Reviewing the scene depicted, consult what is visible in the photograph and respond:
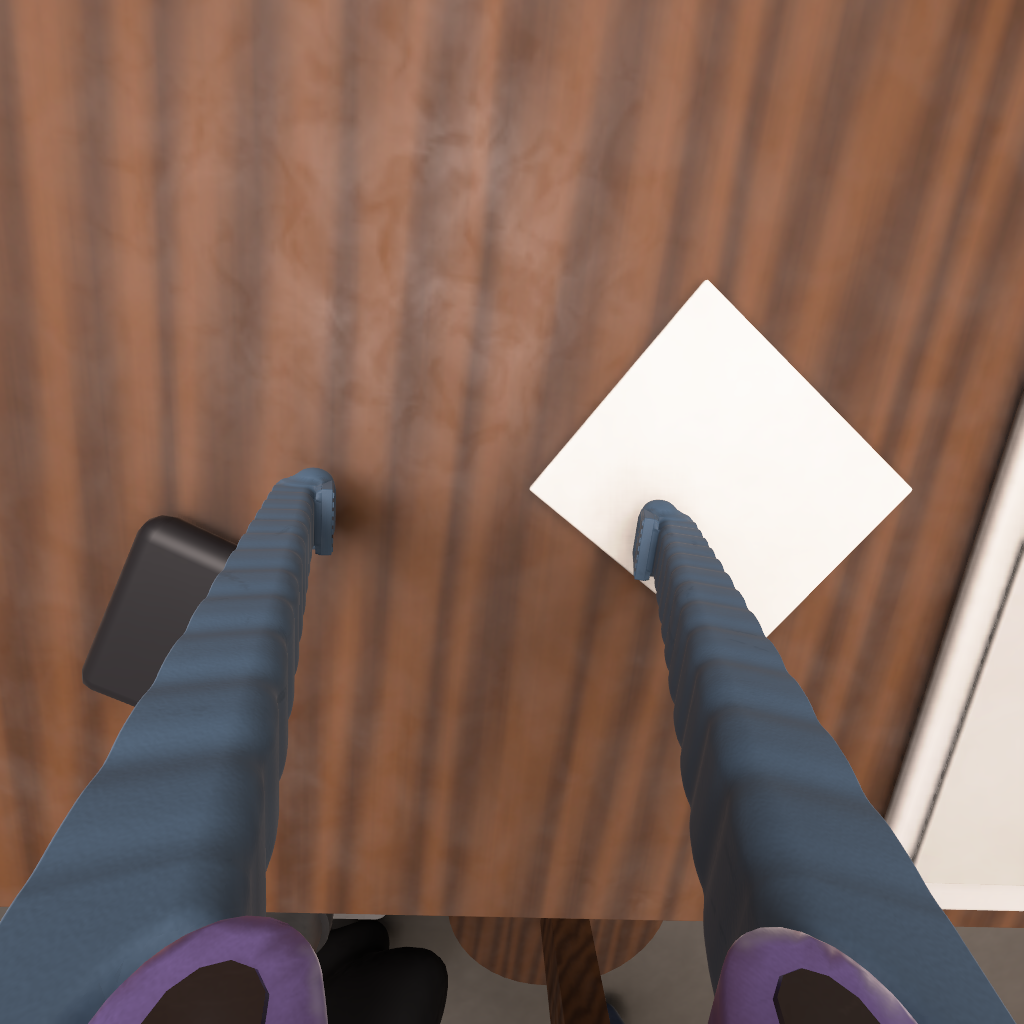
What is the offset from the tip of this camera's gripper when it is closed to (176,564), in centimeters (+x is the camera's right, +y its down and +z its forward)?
(-20.1, 2.9, -0.4)

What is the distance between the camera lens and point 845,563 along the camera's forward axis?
356mm

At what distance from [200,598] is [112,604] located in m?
0.058

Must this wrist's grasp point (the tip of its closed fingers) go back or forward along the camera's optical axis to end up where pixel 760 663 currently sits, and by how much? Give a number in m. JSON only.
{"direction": "back", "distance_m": 0.188}

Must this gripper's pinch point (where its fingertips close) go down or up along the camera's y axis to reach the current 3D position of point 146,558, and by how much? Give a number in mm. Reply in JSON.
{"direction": "down", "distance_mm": 25}

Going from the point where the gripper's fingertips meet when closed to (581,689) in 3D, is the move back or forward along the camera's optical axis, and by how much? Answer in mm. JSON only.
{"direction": "forward", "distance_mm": 65}

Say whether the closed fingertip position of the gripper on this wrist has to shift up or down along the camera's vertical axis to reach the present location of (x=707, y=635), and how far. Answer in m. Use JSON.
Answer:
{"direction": "down", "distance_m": 0.029}

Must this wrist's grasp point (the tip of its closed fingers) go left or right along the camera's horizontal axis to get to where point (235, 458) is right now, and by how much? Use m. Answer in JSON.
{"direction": "left", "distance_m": 0.173}

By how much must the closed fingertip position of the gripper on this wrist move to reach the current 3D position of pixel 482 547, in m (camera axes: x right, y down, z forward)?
(-0.007, 0.021, 0.035)

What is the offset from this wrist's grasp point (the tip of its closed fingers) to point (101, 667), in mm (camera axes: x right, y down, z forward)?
(-260, 99, 8)

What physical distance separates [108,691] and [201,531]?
5.06 inches

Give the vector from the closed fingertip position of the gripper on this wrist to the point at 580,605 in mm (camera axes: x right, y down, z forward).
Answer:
(67, 66, 49)

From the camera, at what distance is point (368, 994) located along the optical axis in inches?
40.86

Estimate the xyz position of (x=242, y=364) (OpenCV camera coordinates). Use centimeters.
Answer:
(-17.5, -9.6, 30.2)

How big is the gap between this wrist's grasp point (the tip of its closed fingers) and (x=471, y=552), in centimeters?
4.6

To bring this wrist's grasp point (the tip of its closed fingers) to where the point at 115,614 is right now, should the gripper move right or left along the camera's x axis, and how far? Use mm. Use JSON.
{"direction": "left", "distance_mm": 245}

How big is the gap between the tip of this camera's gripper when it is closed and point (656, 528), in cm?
10.5

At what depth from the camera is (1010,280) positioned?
12.43 inches

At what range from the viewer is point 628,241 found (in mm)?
298

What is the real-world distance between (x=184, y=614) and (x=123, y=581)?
0.043 m
